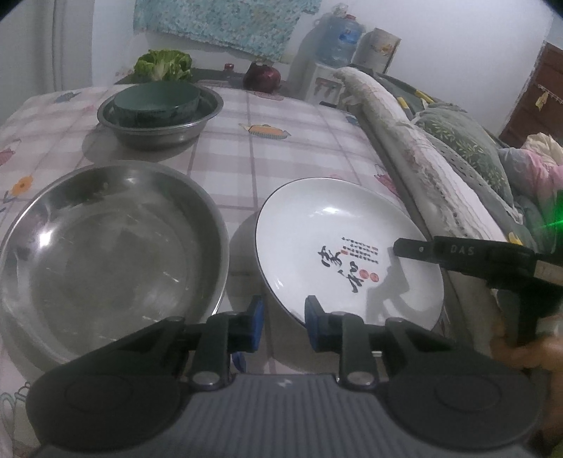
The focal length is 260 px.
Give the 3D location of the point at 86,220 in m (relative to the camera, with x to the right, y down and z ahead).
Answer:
(-0.180, -0.018, 0.190)

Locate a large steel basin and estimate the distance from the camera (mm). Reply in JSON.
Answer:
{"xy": [106, 247], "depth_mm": 185}

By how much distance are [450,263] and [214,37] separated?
6.968 ft

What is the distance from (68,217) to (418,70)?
2.464m

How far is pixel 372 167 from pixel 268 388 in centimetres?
39.6

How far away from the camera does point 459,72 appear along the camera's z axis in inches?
63.95

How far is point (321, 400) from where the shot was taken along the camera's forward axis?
52 mm

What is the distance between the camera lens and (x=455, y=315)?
0.255m

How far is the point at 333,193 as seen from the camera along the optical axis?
270 millimetres

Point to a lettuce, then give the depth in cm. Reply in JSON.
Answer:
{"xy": [164, 65], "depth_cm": 51.2}

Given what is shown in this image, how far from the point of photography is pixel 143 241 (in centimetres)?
19.8

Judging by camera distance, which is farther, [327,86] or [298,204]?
[327,86]

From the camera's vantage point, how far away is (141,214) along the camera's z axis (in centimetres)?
20.9

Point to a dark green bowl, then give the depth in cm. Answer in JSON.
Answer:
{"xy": [157, 102], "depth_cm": 31.2}

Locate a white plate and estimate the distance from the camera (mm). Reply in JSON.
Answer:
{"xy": [334, 240], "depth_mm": 249}

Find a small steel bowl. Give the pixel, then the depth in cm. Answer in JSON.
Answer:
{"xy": [158, 130], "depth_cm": 24.1}

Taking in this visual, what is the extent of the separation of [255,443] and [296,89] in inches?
88.82

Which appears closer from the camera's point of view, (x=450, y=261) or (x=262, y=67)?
(x=450, y=261)

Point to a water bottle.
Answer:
(338,39)

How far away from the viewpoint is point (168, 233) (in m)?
0.206

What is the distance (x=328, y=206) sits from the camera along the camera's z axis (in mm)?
268

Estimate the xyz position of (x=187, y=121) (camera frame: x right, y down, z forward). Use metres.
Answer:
(-0.113, -0.139, 0.272)
